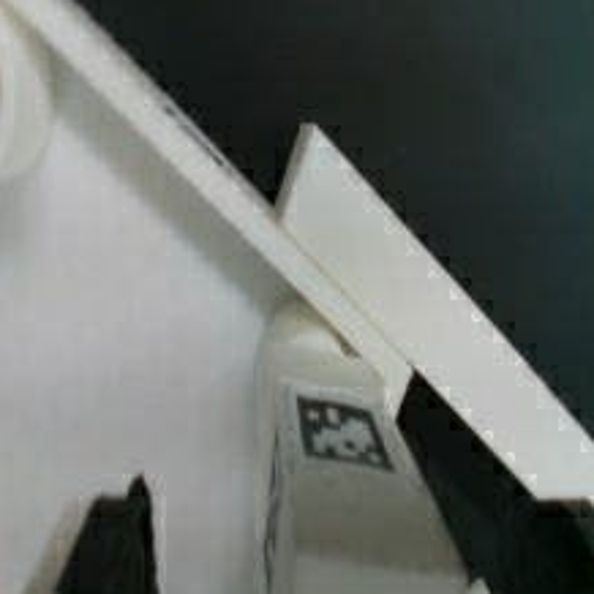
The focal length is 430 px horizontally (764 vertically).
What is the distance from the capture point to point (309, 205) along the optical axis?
0.129 meters

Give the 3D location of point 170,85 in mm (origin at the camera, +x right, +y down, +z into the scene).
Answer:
(-44, -41, 149)

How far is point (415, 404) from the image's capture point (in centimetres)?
17.6

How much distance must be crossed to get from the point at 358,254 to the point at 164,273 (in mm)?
68

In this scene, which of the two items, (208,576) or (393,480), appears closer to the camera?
(393,480)

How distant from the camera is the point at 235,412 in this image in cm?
16.2

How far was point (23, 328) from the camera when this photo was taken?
0.149m

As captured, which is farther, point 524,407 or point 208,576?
point 208,576

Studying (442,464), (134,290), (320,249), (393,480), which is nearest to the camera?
(393,480)

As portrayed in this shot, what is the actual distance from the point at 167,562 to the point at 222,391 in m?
0.044

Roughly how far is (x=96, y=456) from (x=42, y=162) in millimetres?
60

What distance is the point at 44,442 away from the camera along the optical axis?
0.507ft

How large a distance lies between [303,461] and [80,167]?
102mm

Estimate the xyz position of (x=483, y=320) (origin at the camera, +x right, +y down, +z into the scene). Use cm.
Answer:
(6.1, 0.4, 14.1)

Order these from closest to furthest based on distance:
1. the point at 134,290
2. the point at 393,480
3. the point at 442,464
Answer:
the point at 393,480 → the point at 134,290 → the point at 442,464

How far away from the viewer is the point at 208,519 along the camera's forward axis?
6.56 inches

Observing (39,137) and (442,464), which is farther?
(442,464)

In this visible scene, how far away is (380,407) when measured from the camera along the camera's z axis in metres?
0.111

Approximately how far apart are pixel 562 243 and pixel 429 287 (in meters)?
0.078

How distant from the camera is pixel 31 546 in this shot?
159 millimetres

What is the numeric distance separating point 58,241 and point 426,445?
0.477 ft

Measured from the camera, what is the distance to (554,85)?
0.548 feet

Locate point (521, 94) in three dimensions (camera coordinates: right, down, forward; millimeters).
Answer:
(87, -44, 165)
